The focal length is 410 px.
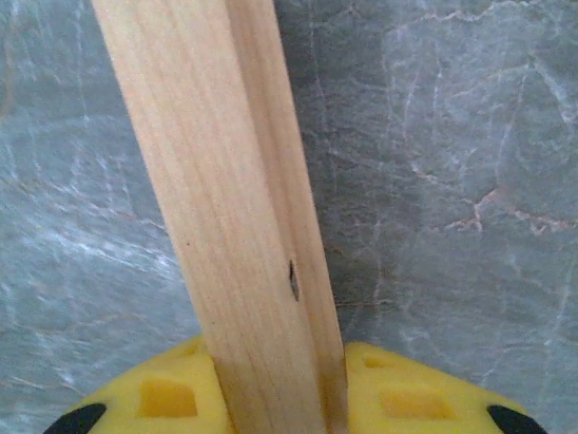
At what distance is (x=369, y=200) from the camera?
93 millimetres

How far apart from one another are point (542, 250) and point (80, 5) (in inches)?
4.47

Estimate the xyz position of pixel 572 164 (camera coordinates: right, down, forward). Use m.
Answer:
(0.061, -0.011, 0.087)

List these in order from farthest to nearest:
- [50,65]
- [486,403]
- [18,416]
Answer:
[18,416] → [50,65] → [486,403]

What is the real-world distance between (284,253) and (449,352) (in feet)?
0.216

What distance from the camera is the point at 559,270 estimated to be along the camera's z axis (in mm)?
97

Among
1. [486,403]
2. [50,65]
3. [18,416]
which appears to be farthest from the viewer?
[18,416]

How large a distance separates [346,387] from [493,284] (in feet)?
0.166

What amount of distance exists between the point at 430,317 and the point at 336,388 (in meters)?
0.043

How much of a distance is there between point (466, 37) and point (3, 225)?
113 mm

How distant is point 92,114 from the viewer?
3.51 inches

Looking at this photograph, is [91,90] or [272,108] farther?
[91,90]

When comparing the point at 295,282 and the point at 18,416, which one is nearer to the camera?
the point at 295,282

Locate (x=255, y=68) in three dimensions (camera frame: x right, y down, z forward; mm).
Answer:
(-5, -22, 62)

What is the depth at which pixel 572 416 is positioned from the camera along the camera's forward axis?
0.371 ft

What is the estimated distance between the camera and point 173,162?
0.207 ft

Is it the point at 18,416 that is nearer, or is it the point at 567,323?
the point at 567,323

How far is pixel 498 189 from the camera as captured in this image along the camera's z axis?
9.0 centimetres

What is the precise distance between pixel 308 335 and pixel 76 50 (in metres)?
0.074

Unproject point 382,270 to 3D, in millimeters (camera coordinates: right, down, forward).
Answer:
(22, 13, 99)

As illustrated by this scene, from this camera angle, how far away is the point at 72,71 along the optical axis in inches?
3.38

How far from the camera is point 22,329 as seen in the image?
0.112 metres

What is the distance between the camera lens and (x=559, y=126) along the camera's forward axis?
0.277 ft
